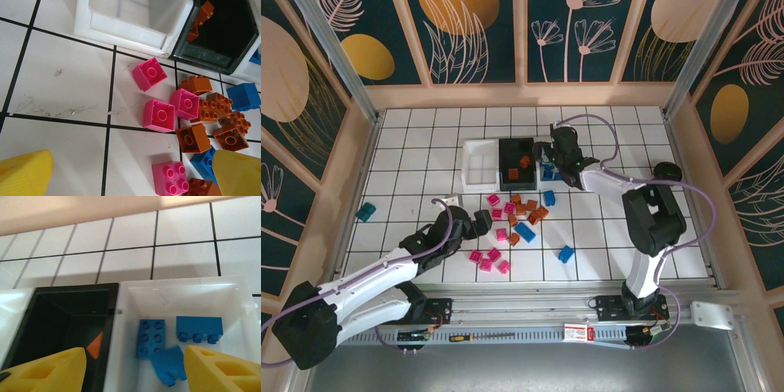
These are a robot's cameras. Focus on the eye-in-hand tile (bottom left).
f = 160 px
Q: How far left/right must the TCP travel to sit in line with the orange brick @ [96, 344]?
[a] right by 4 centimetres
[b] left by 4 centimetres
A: b
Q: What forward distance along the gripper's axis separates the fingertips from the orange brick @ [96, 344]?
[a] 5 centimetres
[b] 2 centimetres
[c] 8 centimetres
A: c
